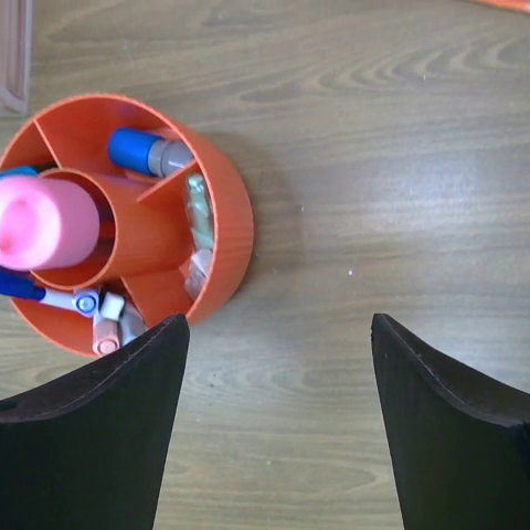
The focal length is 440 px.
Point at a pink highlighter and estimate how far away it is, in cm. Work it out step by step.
Position in the image: (33, 221)
Opposite edges: (39, 176), (39, 269)
Size in pixels = 269 - 176 = 93 px
Real size ≈ 4.2 cm
Depth = focal length · real size / size in pixels = 440 · 4.2 / 93 = 19.9 cm
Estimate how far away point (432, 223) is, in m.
0.298
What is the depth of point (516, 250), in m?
0.288
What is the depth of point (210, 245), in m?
0.261
